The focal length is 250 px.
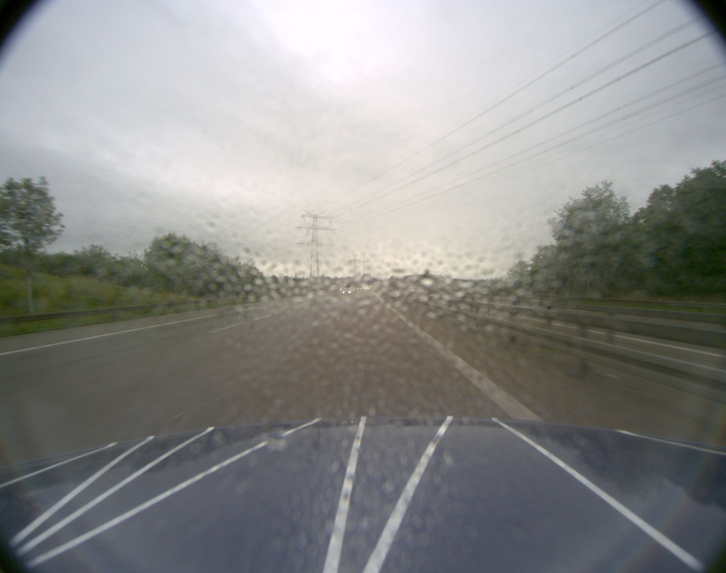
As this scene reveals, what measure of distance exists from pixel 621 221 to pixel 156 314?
47.6m

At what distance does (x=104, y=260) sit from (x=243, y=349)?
2905 cm

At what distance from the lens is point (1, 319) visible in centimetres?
1217

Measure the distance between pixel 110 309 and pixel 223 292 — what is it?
18122 millimetres

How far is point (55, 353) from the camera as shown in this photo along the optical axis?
296 inches

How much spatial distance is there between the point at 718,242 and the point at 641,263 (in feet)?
19.1

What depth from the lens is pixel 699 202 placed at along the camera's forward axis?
66.2 feet

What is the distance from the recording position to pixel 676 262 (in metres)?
22.8

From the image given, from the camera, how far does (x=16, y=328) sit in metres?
10.7

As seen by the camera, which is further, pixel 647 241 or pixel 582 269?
pixel 582 269

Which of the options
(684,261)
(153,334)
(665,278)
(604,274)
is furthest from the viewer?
(604,274)

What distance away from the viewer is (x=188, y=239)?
3703cm

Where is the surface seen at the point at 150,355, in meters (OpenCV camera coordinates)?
(-5.73, 1.78, 6.83)

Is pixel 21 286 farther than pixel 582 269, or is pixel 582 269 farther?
pixel 582 269

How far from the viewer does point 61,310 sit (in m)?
14.8

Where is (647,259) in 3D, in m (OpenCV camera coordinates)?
(27.60, -2.89, 24.87)

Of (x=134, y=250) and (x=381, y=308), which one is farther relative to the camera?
(x=134, y=250)

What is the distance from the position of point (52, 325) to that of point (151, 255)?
23.6 metres

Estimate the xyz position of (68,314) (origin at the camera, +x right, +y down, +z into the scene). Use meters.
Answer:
(-14.43, 1.22, 12.45)

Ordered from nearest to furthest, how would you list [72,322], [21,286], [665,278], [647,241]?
[72,322]
[21,286]
[665,278]
[647,241]

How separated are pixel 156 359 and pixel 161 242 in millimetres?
35658

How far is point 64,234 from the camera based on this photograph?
14.2 meters

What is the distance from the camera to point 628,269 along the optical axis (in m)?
28.1
